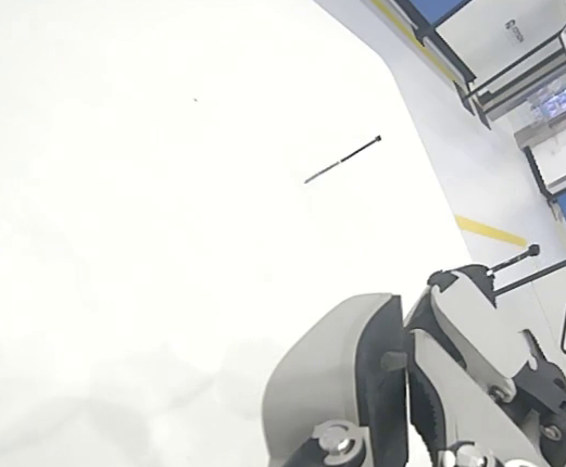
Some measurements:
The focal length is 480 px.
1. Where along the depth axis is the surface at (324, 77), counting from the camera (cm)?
52.0 cm
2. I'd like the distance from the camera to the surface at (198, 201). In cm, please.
31.4 cm
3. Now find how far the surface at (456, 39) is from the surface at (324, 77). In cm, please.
255.8 cm
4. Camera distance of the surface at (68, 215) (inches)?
9.8 in
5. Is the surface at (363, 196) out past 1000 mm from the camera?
no
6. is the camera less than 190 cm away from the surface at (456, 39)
no
